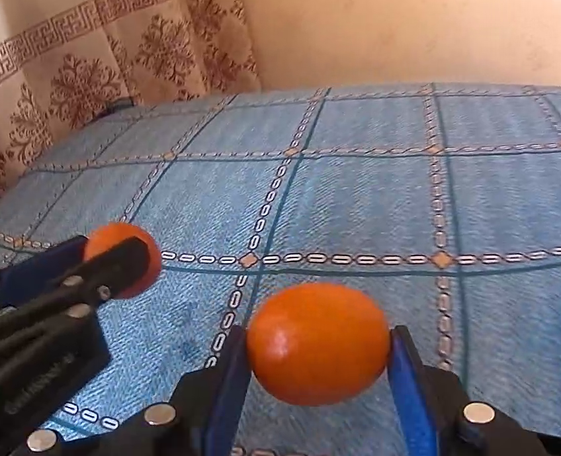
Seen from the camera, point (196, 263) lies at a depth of 279mm.
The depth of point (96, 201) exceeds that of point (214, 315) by 121mm.
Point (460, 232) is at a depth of 246mm.
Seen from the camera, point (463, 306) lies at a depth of 206mm.
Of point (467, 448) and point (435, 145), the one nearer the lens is point (467, 448).
